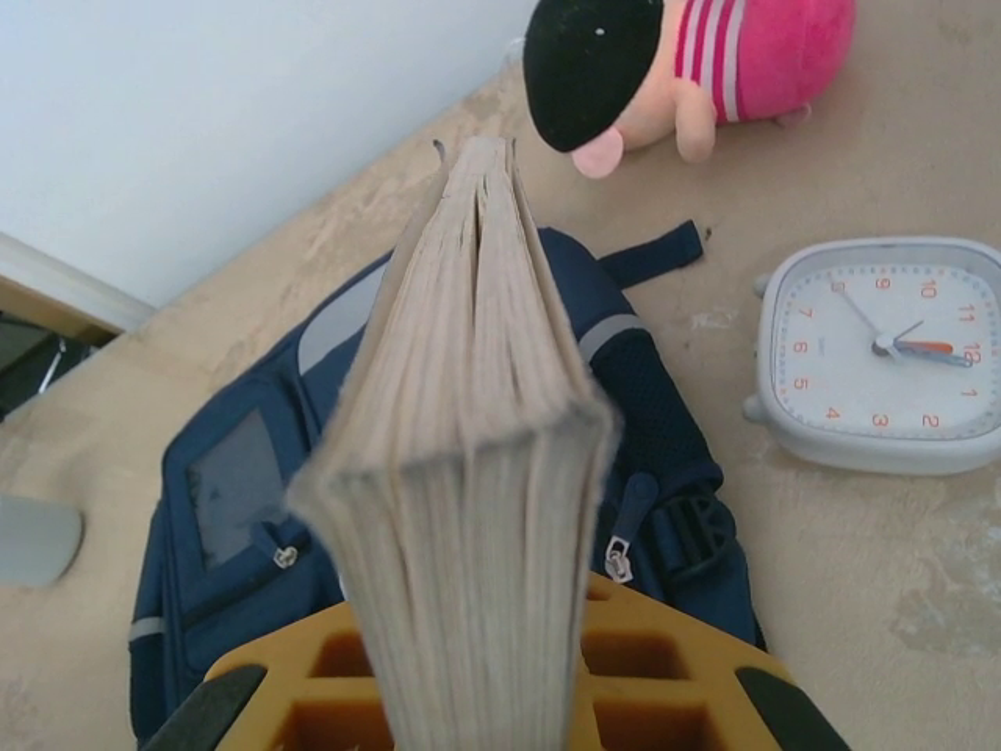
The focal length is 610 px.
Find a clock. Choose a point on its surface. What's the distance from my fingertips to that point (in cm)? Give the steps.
Where the fingertips would meet: at (509, 606), depth ≈ 9.4 cm
Clock: at (881, 327), depth ≈ 23.6 cm
Forward = object depth - fingertip depth = 23.6 - 9.4 = 14.2 cm
Right of the fingertips ≈ 14.6 cm
Down from the fingertips ≈ -5.4 cm
Distance = sqrt(forward^2 + right^2 + down^2) = sqrt(14.2^2 + 14.6^2 + (-5.4)^2) = 21.1 cm
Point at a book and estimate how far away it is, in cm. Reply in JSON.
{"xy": [449, 485], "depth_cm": 5.2}
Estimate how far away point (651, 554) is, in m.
0.24
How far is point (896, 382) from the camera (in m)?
0.23
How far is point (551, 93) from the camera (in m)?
0.34
